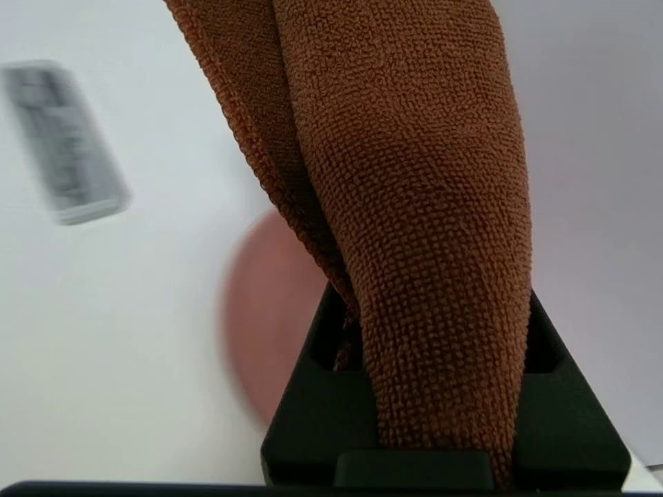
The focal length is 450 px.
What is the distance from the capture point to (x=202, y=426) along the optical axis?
0.24m

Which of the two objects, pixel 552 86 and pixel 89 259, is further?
pixel 552 86

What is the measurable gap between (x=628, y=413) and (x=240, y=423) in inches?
9.55

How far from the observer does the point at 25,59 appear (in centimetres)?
34.6

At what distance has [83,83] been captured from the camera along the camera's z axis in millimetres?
346

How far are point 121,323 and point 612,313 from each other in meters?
0.32

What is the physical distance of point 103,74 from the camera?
0.36 meters

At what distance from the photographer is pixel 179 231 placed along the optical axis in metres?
0.30

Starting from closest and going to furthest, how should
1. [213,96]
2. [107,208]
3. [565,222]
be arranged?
1. [107,208]
2. [565,222]
3. [213,96]

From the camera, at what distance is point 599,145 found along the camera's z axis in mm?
363

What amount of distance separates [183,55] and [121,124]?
3.71 inches

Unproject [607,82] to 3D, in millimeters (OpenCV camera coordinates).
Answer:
(256, -155, 389)

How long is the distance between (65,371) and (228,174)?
15.9 centimetres

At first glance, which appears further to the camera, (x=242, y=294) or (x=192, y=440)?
(x=242, y=294)

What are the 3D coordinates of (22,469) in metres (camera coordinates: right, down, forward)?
(-0.139, 0.100, 0.218)

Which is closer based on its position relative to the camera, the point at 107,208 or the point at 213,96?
the point at 107,208

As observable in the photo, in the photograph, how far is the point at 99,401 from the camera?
0.782 ft

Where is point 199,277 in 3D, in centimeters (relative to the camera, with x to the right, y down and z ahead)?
(-8.0, 1.8, 28.6)

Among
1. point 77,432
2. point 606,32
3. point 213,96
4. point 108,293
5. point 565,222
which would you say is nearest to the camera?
point 77,432

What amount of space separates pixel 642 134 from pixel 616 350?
0.20m

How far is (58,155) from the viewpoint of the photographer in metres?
0.30

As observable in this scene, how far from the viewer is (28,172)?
0.977 feet
